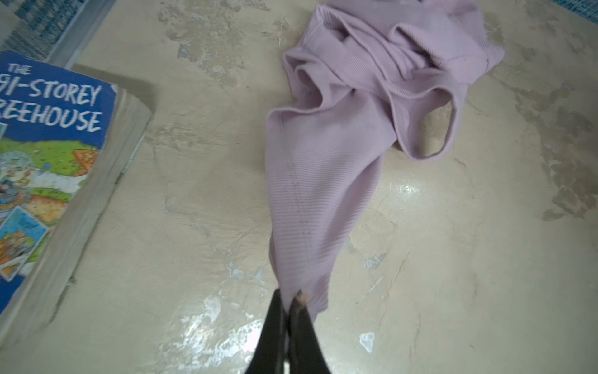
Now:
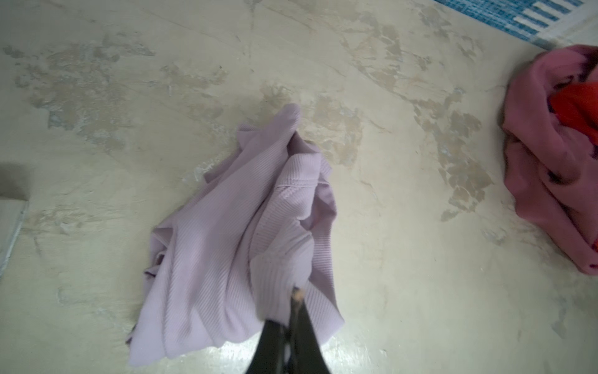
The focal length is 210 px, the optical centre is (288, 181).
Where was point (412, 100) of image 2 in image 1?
[513, 88]
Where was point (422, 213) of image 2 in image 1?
[520, 206]
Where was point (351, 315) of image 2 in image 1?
[436, 296]
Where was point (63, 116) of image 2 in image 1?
[190, 49]
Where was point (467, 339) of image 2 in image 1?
[574, 365]
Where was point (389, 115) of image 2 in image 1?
[487, 98]
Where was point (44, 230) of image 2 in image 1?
[162, 142]
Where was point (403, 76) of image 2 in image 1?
[503, 63]
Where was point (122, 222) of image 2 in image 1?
[226, 149]
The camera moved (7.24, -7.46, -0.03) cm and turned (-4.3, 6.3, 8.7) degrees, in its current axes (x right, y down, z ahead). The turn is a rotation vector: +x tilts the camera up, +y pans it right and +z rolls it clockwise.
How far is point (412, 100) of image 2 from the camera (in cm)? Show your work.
Match in image 1: (513, 88)
Lens distortion: small
Corrected for the turn = (513, 88) rotated by (4.3, -6.3, -8.7) degrees = (460, 49)
Disparity in y = 49 − 100 = -51 px
Pixels from centre = 49 − 181 = -132 px
Depth = (focal length × move down − pixels from centre × move ahead) ÷ disparity = (210 × (-7.46) − (-132) × (-0.03)) ÷ (-51) = (-1566.6 − 3.96) ÷ (-51) = -1570.56 ÷ (-51) = 30.8 cm
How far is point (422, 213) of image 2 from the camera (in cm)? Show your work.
Match in image 1: (520, 206)
Lens distortion: small
Corrected for the turn = (520, 206) rotated by (4.3, -6.3, -8.7) degrees = (474, 158)
Disparity in y = 158 − 213 = -55 px
Pixels from centre = 158 − 181 = -23 px
Depth = (focal length × move down − pixels from centre × move ahead) ÷ disparity = (210 × (-7.46) − (-23) × (-0.03)) ÷ (-55) = (-1566.6 − 0.69) ÷ (-55) = -1567.29 ÷ (-55) = 28.5 cm
